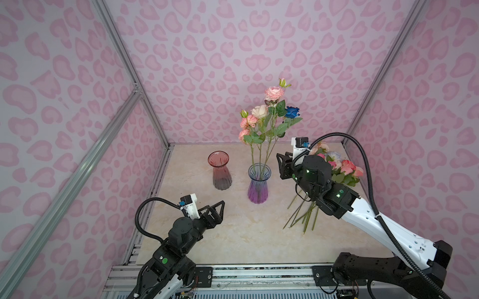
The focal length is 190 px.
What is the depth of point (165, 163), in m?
1.164
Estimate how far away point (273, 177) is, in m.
1.067
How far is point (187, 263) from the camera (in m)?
0.664
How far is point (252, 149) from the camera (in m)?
0.792
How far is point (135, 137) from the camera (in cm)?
95.9
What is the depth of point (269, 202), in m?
0.962
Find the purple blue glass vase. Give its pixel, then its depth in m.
(259, 173), 0.869 m
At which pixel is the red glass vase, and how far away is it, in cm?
(222, 180), 93.9 cm
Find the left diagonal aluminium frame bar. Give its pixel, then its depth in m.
(119, 118), 0.786 m
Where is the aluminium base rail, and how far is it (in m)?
(113, 277), 0.772 m
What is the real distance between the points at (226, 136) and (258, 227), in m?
0.617
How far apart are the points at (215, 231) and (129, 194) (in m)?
0.451
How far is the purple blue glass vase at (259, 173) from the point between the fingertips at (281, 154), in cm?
20.8
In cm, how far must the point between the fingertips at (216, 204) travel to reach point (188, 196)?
12.8
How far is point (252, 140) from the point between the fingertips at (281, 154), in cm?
13.9
